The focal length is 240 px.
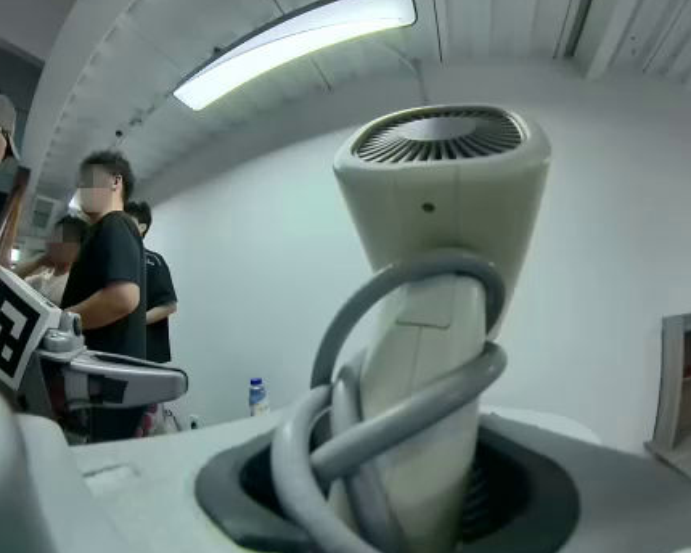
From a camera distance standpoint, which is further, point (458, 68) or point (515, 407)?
point (458, 68)

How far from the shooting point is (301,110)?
5.012 ft

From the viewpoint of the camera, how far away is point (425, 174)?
0.066 meters

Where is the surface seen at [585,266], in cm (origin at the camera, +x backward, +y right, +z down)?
(-76.1, 105.1, -5.7)

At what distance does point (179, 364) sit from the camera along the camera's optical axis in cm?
173.2

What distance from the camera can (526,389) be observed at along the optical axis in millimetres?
808

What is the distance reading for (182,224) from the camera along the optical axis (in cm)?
189.7

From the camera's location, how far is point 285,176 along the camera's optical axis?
1.479 m

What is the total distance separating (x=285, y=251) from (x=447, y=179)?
1.386m

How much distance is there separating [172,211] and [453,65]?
2.475 meters

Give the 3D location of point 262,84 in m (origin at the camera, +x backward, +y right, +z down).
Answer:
(-1.403, -0.600, -1.290)

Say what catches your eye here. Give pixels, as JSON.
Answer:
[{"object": "wrapped handle", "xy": [425, 405]}]

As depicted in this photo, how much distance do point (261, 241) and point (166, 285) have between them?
26.86 inches

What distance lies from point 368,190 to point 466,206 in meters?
0.033

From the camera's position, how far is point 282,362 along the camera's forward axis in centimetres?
131.8

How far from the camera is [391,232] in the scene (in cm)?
8.4

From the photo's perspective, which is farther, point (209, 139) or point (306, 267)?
point (209, 139)

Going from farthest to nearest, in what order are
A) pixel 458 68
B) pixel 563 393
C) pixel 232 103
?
pixel 232 103, pixel 458 68, pixel 563 393
